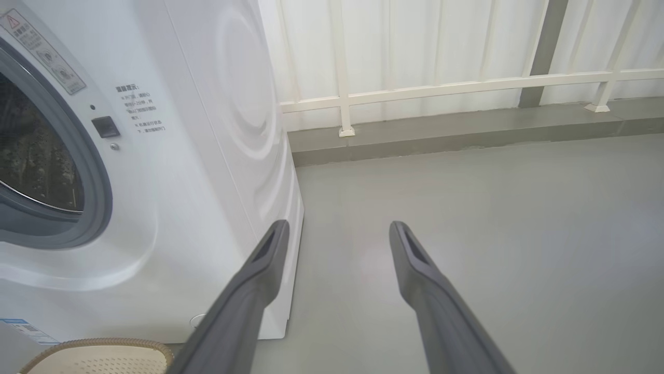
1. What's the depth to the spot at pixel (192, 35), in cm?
26.6
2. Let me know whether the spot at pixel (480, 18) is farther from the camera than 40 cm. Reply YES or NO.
YES.
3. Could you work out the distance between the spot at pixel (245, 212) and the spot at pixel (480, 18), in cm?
115.4
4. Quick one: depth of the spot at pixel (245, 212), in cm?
37.0
